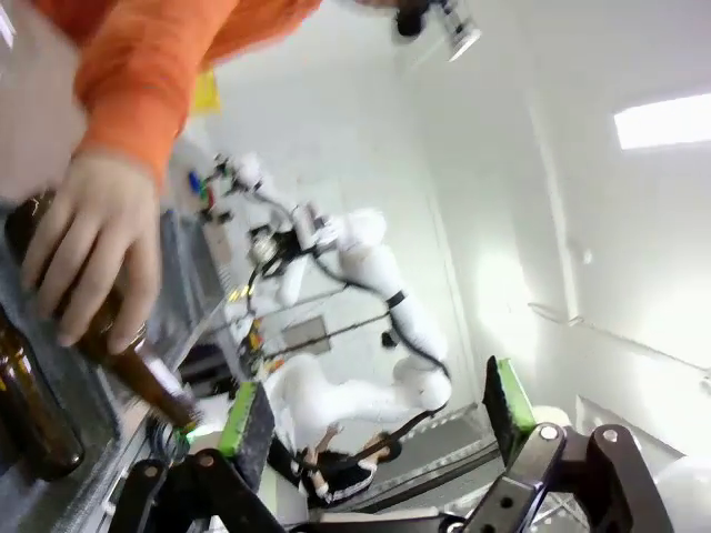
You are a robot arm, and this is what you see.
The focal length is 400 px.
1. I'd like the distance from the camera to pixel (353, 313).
Looks like 3357 mm.
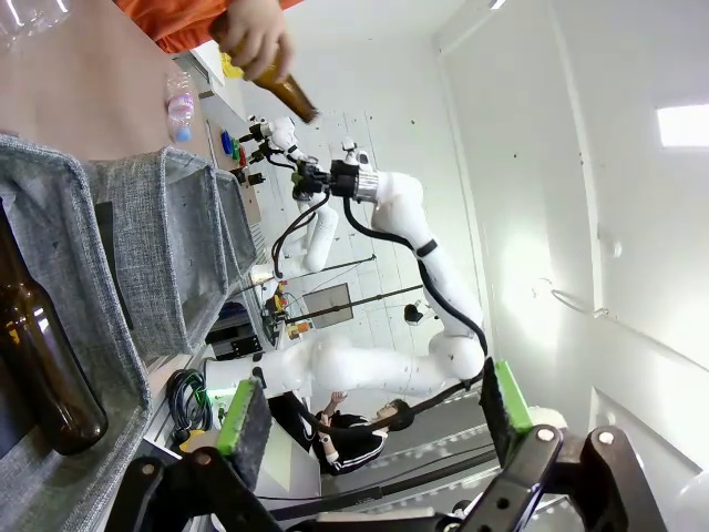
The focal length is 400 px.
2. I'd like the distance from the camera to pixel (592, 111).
Looks like 1765 mm.
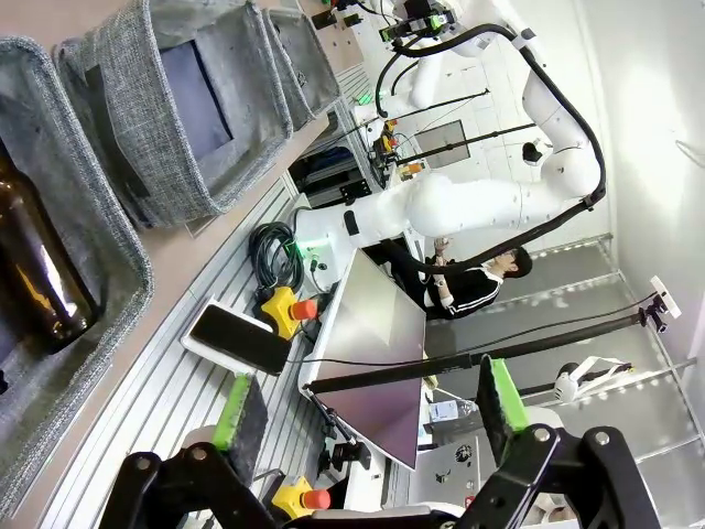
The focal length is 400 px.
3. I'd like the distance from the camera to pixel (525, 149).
Looks like 2553 mm.
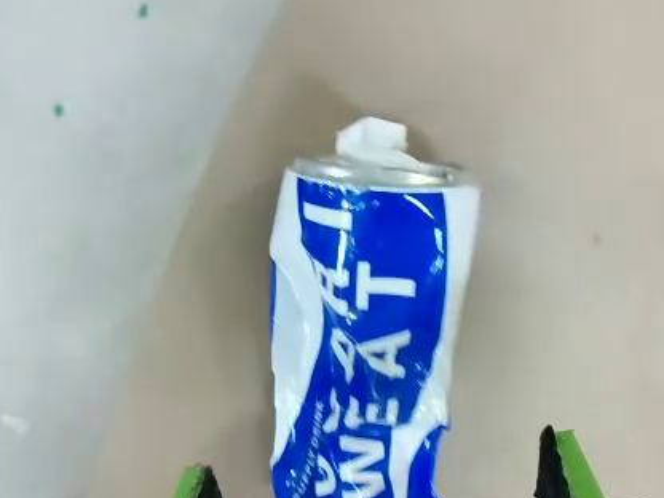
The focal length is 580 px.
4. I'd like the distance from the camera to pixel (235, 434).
Looks like 199 mm.
